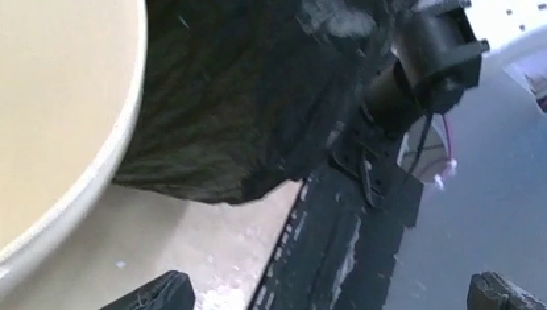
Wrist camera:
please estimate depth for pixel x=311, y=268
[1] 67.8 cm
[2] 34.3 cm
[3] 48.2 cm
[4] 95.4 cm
[3] 48.2 cm
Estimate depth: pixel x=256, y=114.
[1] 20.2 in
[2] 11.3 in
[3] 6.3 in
[2] 11.3 in
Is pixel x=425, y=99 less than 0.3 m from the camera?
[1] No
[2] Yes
[1] No
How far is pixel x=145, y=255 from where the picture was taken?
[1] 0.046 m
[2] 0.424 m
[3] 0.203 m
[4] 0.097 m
[2] 0.424 m
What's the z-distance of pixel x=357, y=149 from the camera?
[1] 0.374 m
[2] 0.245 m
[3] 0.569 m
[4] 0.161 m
[3] 0.569 m
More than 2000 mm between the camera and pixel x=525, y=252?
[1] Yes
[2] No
[2] No
